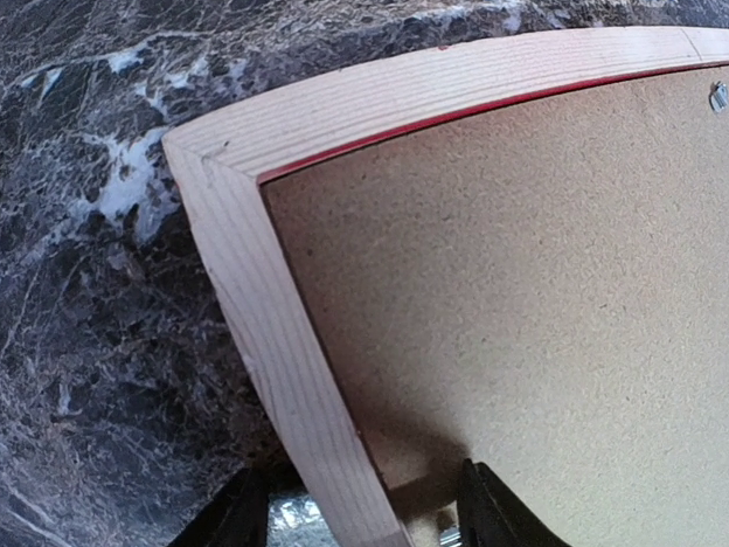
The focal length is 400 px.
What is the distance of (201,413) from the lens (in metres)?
0.092

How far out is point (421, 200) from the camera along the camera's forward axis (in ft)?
0.291

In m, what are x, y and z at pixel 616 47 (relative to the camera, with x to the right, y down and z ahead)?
(0.076, -0.067, 0.090)

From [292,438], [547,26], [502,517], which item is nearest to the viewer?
[502,517]

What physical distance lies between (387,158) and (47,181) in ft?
0.288

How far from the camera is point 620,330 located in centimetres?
10.3

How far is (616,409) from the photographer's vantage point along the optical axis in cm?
10.5

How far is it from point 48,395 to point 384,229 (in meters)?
0.101

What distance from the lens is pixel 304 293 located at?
85mm

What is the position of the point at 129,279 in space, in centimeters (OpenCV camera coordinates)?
(-5.7, 0.2, 8.6)

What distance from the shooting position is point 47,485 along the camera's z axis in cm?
8.2

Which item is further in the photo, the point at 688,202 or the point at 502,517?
the point at 688,202

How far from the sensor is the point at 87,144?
0.082m

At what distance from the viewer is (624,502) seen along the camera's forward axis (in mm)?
111

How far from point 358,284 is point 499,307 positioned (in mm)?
36

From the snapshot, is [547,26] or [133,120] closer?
[133,120]

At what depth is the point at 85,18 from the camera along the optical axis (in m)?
0.078

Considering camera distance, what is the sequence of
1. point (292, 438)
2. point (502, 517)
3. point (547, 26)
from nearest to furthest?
point (502, 517)
point (292, 438)
point (547, 26)

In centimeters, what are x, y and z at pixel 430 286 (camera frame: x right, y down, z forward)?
(1.5, 0.3, 9.0)

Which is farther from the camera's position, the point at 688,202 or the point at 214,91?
the point at 688,202

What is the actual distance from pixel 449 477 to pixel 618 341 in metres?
0.064

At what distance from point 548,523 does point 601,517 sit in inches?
1.04

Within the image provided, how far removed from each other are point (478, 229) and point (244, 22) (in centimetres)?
8.0
